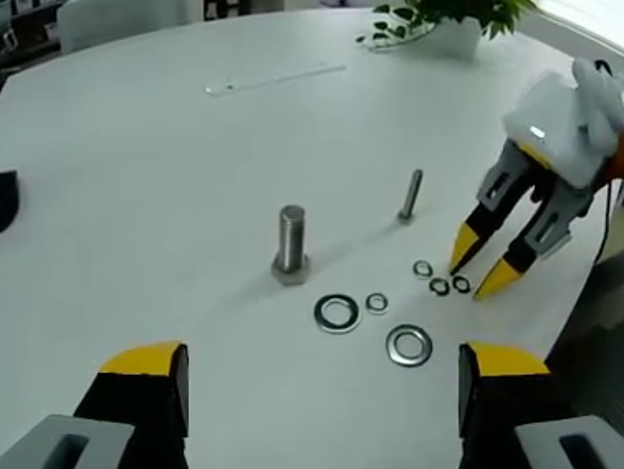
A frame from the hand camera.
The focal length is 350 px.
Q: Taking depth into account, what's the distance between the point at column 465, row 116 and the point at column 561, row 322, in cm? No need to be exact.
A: Around 40 centimetres, point to point.
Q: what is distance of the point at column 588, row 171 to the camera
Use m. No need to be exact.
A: About 0.17 metres from the camera.
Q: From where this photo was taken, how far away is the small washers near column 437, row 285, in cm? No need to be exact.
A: About 29 centimetres from the camera.
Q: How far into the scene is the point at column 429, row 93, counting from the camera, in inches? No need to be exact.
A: The point at column 429, row 93 sits about 24 inches away.
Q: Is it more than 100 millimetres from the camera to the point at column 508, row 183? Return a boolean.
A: True
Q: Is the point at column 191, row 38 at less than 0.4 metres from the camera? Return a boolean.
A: False
